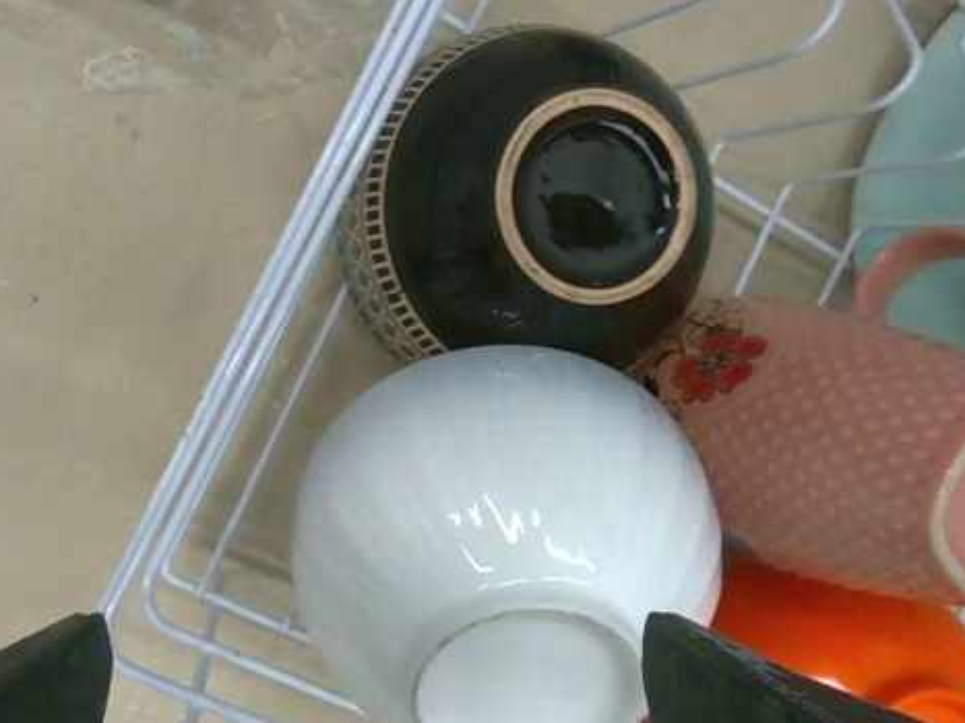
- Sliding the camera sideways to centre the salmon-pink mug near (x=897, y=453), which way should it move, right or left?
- right
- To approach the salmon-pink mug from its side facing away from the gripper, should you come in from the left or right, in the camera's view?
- right
